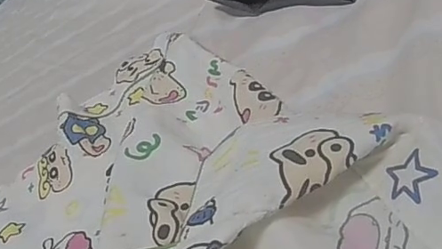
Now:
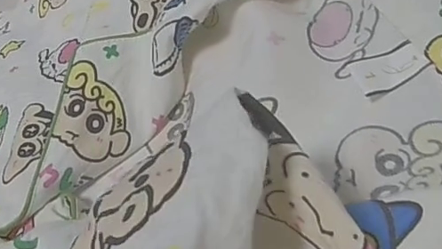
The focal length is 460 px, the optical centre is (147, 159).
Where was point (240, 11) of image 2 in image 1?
[268, 230]
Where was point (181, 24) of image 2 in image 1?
[211, 247]
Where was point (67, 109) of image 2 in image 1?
out of view
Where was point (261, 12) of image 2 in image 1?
[290, 232]
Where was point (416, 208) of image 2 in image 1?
out of view
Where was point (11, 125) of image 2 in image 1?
out of view
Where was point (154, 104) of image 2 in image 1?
out of view
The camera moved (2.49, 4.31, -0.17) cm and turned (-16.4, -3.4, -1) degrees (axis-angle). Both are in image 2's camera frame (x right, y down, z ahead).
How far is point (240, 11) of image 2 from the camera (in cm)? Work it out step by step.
Same point in image 1: (268, 230)
Lens distortion: too large to triangulate
Depth ≈ 20.3 cm
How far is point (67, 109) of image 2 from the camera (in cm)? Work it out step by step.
Same point in image 1: out of view, so can't triangulate
Depth ≈ 22.0 cm
